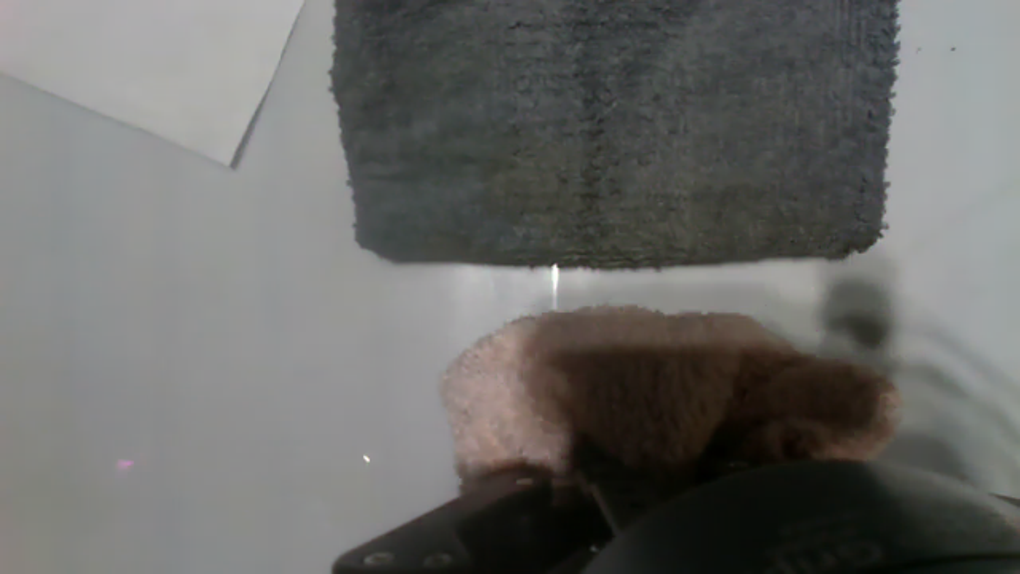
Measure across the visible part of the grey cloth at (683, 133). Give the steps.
Real size ≈ 18.2 cm
Edges: (343, 133), (886, 133)
Size in pixels = 886 - 343 = 543 px
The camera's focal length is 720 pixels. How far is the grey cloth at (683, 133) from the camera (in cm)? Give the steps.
Distance from the camera = focal length * real size / size in pixels = 720 * 18.2 / 543 = 24.1 cm
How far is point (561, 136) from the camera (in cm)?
24.5
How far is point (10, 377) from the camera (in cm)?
30.5
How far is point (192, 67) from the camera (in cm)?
29.4
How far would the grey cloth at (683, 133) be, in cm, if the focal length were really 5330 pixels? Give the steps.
Distance from the camera = focal length * real size / size in pixels = 5330 * 18.2 / 543 = 178.6 cm
